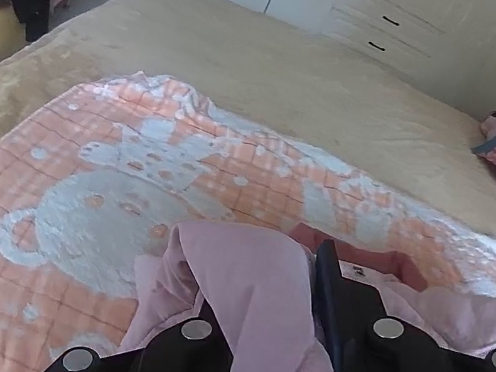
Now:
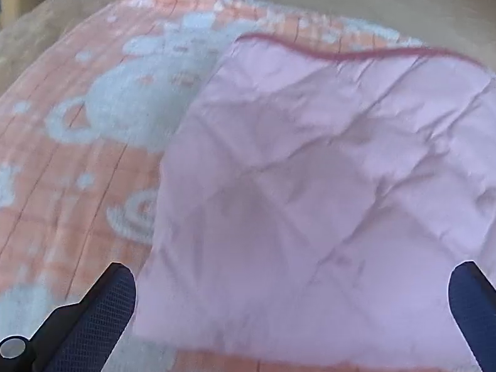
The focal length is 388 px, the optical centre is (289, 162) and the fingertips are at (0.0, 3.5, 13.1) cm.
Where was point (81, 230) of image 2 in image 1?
[27, 367]
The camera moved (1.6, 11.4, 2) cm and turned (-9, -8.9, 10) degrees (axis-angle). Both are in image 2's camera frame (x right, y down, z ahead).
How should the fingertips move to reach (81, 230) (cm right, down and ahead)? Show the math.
Same point in image 1: (27, 367)
Lens distortion: too large to triangulate
Estimated depth ≈ 28.6 cm
Right of the camera ≈ -17.3 cm
Down from the camera ≈ 5.7 cm
Offset = (right, down, depth) - fingertips = (-17.3, 5.7, 28.6) - (0.0, 3.5, 13.1) = (-17.3, 2.2, 15.5) cm
Would the fingertips close on that exact spot? no
